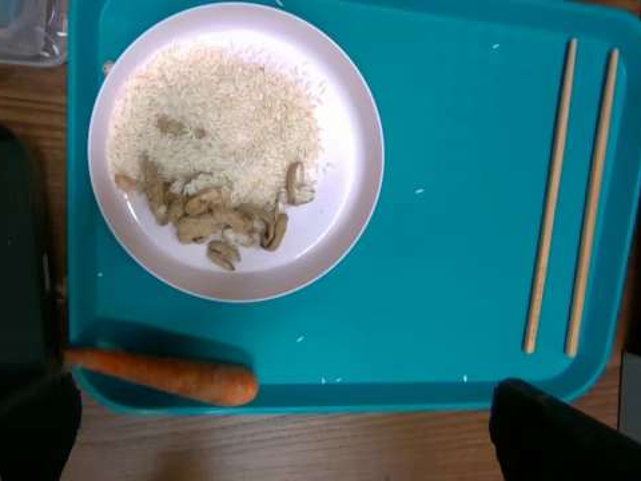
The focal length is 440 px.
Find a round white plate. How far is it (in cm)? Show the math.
Pixel: (237, 26)
Opposite edges: (88, 152), (382, 152)
Span in pixels = 382 - 88 = 294 px
Real span: about 18.5 cm
Depth = focal length * real span / span in pixels = 440 * 18.5 / 294 = 27.7 cm
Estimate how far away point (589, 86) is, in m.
0.322
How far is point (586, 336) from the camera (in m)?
0.354
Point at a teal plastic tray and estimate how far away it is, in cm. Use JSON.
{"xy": [394, 338], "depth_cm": 33.1}
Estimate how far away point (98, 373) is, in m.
0.291
